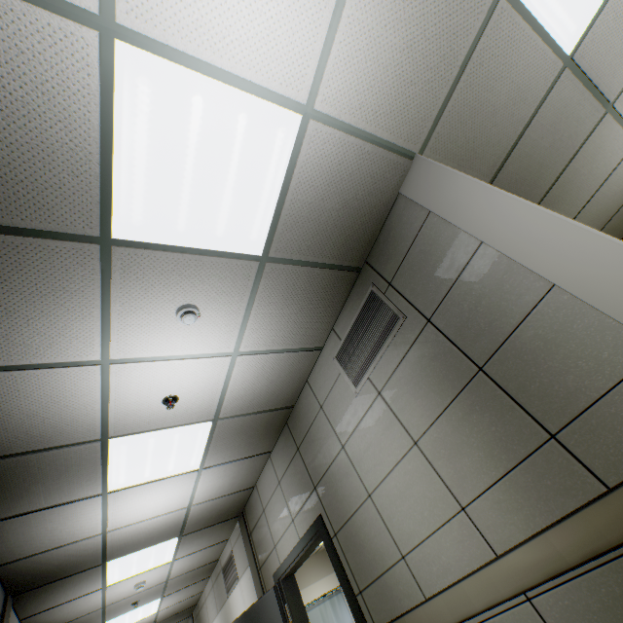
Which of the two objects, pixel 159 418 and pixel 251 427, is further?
pixel 251 427

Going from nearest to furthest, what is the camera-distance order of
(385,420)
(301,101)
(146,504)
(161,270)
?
(301,101), (161,270), (385,420), (146,504)

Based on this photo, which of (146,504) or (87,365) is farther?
(146,504)

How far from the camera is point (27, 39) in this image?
4.09 ft

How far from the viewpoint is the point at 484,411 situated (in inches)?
77.0

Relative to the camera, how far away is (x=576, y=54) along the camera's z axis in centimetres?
243

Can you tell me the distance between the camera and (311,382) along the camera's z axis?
3.64 metres

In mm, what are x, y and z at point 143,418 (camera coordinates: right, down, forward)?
(-1558, 989, 2891)

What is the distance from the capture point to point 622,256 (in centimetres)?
141

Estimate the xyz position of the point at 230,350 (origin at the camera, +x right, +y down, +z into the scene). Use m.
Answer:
(-0.74, 0.36, 2.83)

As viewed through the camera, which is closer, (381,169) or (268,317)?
(381,169)

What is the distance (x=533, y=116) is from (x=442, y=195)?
1.37 meters

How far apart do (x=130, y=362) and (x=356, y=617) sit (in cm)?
309

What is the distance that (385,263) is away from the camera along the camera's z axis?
2.67 meters

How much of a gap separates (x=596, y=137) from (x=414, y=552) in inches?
168

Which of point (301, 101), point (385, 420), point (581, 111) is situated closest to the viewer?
point (301, 101)

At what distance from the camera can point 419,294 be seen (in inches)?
93.6

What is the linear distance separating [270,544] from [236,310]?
3892mm

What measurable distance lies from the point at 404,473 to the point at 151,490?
3045 mm

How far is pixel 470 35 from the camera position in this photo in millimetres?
1989

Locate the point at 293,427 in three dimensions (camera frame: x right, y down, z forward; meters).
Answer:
(-0.23, 1.48, 3.97)

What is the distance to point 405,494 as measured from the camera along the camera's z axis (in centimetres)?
246

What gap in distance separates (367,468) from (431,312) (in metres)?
1.56
